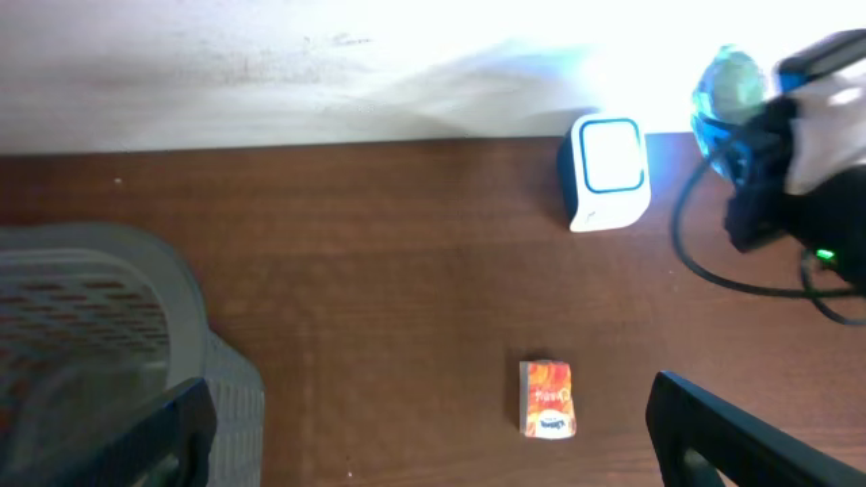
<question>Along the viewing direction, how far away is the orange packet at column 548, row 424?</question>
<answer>The depth is 0.455 meters.</answer>
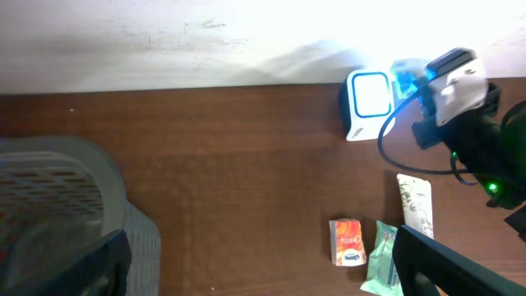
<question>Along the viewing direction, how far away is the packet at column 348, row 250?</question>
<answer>The depth is 0.459 meters.</answer>
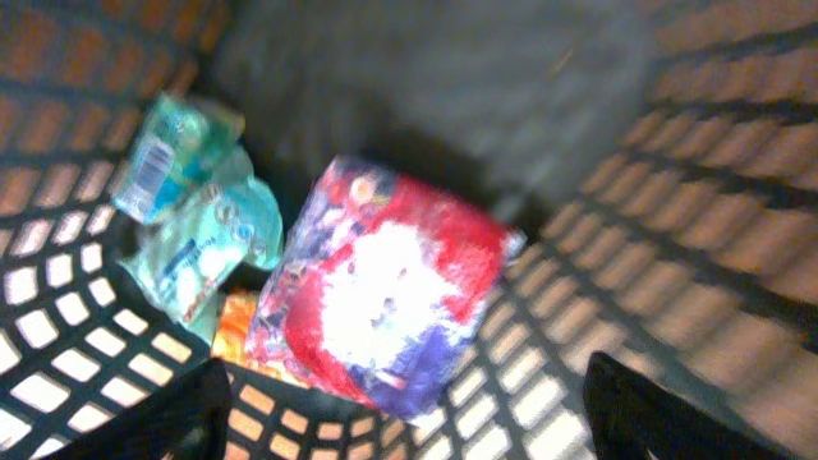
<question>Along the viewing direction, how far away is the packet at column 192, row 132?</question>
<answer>The depth is 0.232 meters.</answer>
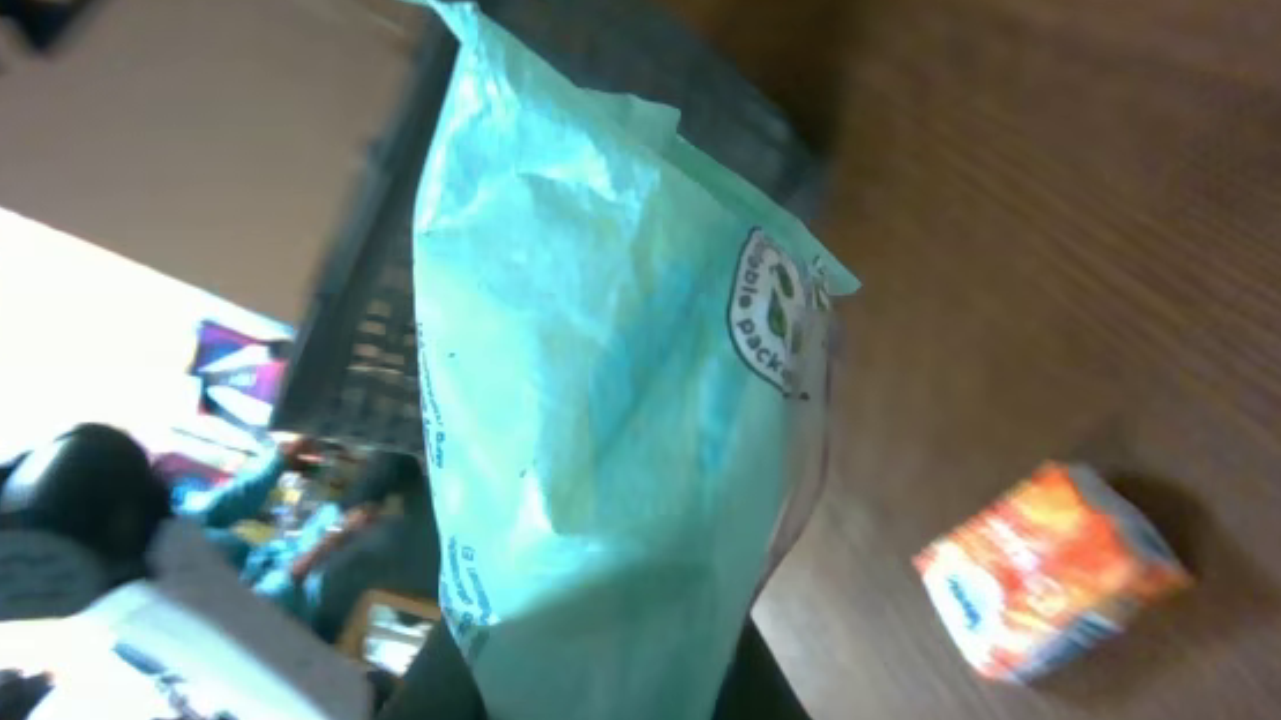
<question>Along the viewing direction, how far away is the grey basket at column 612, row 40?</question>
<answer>The depth is 0.454 meters.</answer>
